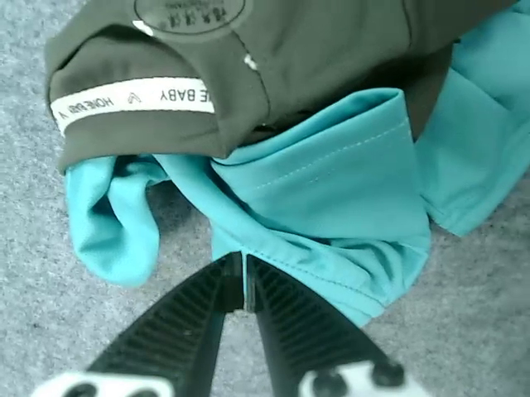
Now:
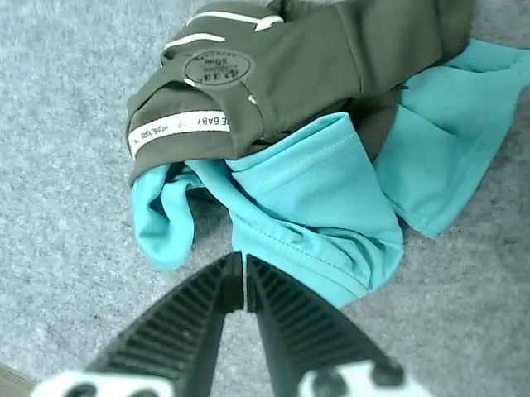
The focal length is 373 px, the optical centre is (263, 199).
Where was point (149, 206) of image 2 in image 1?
[91, 211]
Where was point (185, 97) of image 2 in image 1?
[137, 53]
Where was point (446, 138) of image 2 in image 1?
[500, 114]
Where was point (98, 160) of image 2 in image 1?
[14, 127]
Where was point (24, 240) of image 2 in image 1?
out of view
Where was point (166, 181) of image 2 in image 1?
[114, 175]
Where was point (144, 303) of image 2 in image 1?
[96, 309]
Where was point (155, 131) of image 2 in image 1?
[91, 105]
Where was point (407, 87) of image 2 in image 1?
[460, 40]
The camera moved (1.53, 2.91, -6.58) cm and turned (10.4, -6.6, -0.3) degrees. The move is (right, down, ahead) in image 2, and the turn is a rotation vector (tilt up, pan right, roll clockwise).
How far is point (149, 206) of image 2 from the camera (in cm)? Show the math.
In image 1: (91, 211)
Lens distortion: small
Without the rotation = (91, 211) rotated by (-10.4, 6.6, 0.3) degrees = (137, 277)
Parallax in y = 277 − 206 = 71 px
Pixels from centre = 277 − 199 = 78 px
Depth = (focal length × move down − pixels from centre × move ahead) / parallax = (373 × 2.91 − 78 × (-6.58)) / 71 = (1085.43 − (-513.24)) / 71 = 1598.67 / 71 = 22.5 cm
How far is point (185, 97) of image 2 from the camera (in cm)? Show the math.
In image 1: (137, 53)
Lens distortion: small
Without the rotation = (137, 53) rotated by (-10.4, 6.6, 0.3) degrees = (189, 129)
Parallax in y = 129 − 97 = 32 px
Pixels from centre = 129 − 199 = -70 px
Depth = (focal length × move down − pixels from centre × move ahead) / parallax = (373 × 2.91 − (-70) × (-6.58)) / 32 = (1085.43 − 460.6) / 32 = 624.83 / 32 = 19.5 cm
